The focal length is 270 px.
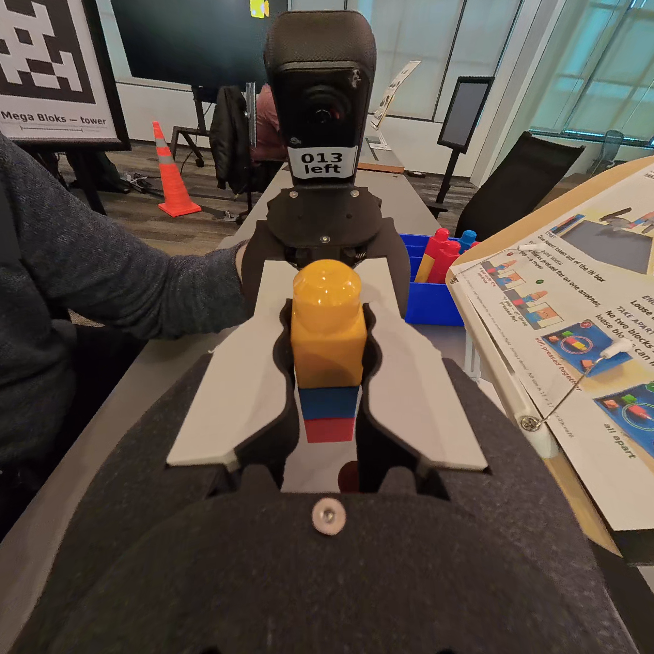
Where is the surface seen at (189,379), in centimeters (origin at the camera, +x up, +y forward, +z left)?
(-1.6, 8.2, 4.1)

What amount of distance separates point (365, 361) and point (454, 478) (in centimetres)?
5.4

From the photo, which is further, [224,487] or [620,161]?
[620,161]

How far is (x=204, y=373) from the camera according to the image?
8.4 centimetres

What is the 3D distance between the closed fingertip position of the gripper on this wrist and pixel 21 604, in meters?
0.352

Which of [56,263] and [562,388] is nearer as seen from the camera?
[562,388]

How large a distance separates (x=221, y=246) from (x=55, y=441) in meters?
0.521

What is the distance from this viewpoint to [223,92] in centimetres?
188.4

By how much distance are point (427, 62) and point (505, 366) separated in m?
5.442

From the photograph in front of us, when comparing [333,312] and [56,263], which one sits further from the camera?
[56,263]

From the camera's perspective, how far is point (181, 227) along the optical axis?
2.440 m

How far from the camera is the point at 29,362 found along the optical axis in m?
0.288

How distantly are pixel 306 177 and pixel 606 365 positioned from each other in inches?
9.83

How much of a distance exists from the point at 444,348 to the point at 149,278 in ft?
1.580

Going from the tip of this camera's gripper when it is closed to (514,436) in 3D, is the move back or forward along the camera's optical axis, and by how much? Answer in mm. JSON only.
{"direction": "back", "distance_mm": 75}

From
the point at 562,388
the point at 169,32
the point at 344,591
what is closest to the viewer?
the point at 344,591

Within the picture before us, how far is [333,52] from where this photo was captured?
105 mm

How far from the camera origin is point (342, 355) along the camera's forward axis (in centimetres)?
11.6

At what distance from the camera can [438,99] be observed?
417.3 centimetres

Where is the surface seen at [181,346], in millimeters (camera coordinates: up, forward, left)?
(-32, 446, 237)

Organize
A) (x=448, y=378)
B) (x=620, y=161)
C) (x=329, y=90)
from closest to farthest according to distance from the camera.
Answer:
(x=448, y=378) → (x=329, y=90) → (x=620, y=161)

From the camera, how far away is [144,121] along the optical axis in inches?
168.57

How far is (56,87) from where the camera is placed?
53.2 centimetres

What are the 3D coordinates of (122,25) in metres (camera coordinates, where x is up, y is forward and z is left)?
(2.975, 2.706, 2.021)

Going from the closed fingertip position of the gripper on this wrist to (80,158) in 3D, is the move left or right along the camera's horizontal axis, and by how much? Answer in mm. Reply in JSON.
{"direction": "left", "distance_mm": 588}

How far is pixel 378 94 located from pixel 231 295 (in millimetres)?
5173

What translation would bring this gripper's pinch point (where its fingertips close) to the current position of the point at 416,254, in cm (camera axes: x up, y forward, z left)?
(16.4, 52.0, -21.4)
